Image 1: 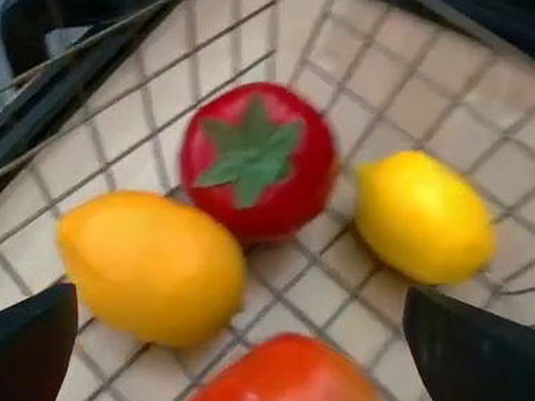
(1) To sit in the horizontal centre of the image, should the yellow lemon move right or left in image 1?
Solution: right
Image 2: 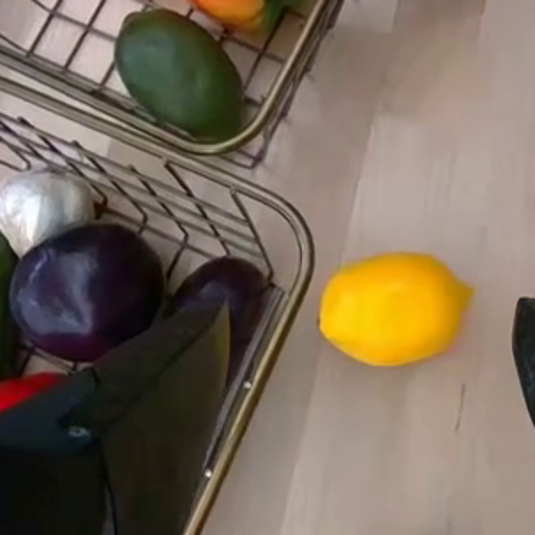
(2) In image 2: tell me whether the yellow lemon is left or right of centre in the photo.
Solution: right
